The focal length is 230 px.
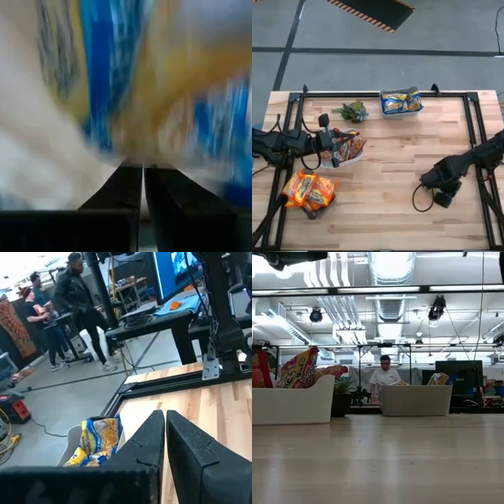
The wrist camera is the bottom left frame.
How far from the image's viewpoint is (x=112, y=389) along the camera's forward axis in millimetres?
3005

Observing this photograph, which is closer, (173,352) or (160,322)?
(160,322)

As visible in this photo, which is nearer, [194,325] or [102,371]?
[194,325]

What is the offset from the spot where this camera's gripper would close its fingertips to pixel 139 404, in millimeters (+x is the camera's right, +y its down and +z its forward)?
(26, 66, 613)

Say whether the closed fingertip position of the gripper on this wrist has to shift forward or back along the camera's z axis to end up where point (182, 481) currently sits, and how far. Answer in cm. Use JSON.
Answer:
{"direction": "back", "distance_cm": 3.4}

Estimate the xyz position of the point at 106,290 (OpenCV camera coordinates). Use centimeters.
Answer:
(-9.2, -43.3, 113.1)

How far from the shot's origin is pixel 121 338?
46.76 inches

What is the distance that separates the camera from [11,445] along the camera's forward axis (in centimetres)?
266.1

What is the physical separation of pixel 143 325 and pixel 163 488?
82.4 cm

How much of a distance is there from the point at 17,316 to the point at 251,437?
17.186ft

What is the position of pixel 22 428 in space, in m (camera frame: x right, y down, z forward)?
(-1.301, 0.645, 2.970)

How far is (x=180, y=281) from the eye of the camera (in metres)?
1.014

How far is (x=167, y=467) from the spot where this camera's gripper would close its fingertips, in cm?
38.9

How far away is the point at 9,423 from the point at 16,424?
0.299 ft

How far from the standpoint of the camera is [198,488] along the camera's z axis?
0.194ft

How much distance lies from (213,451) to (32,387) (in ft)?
15.317

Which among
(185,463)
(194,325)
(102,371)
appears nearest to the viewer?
(185,463)

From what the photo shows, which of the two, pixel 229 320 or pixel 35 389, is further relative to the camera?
pixel 35 389

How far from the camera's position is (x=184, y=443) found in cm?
7.1

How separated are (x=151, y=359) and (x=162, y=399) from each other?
265.4cm

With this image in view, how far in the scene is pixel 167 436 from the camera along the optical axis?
9.1 cm

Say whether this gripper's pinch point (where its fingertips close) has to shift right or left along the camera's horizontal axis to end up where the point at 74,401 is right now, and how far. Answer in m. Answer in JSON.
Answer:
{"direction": "left", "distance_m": 0.702}

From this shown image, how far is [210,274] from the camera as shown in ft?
1.713

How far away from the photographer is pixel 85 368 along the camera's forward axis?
4220 mm

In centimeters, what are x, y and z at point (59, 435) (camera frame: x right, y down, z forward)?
(-69.8, 61.6, 246.9)

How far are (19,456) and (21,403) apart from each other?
0.895 metres

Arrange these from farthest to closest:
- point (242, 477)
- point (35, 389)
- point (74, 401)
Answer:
point (35, 389) > point (74, 401) > point (242, 477)
